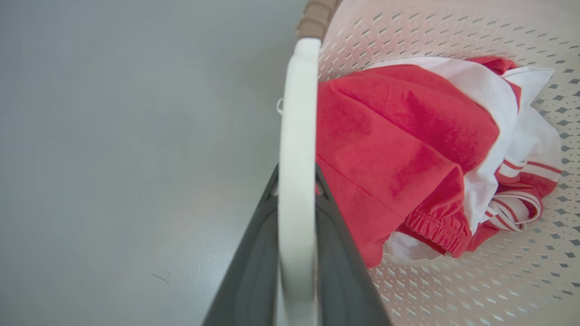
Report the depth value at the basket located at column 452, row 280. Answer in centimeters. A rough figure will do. 17
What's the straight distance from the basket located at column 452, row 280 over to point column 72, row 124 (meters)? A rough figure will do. 0.37
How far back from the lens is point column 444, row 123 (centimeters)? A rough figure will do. 14
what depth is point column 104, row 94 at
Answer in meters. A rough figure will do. 0.21
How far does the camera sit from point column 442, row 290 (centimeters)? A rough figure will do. 17
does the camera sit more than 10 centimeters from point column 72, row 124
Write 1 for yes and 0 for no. 1
